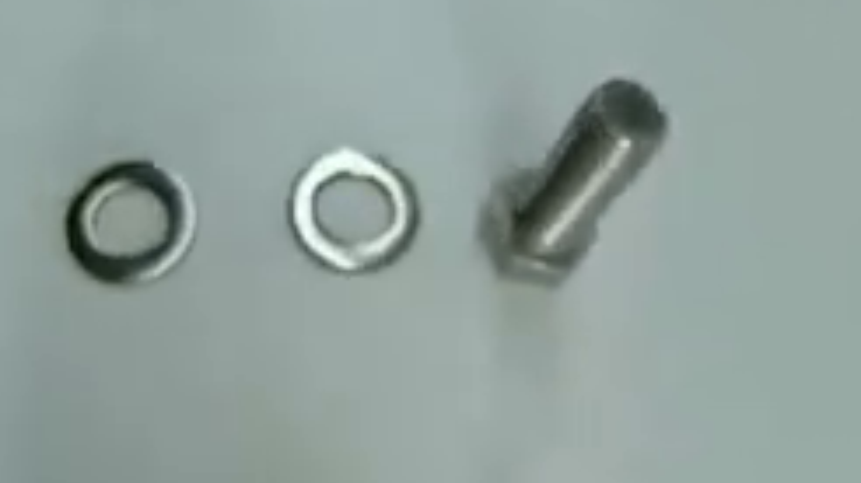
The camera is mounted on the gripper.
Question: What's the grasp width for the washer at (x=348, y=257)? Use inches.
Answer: approx. 1.4 in

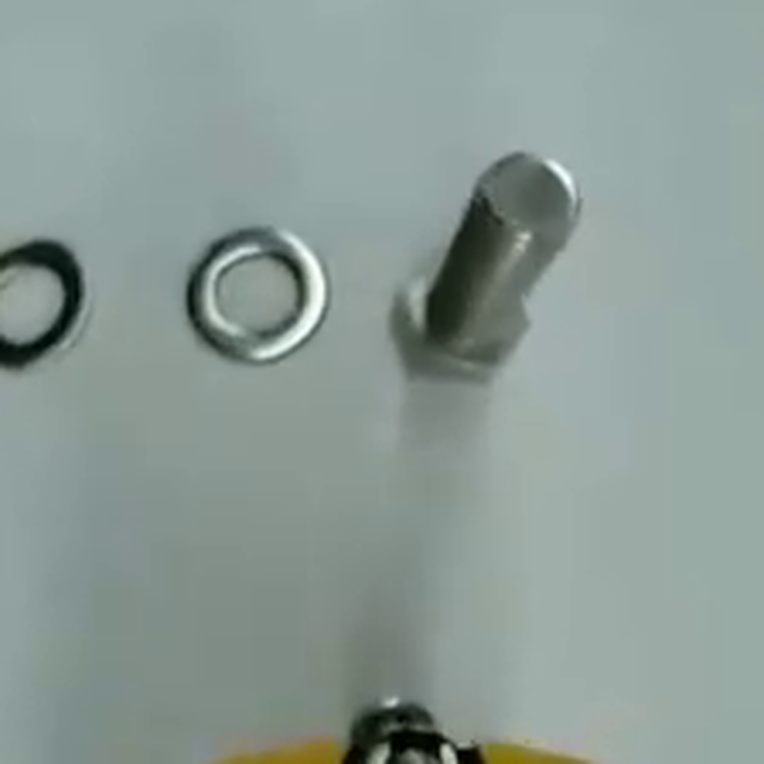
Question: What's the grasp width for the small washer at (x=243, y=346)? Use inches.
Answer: approx. 1.3 in

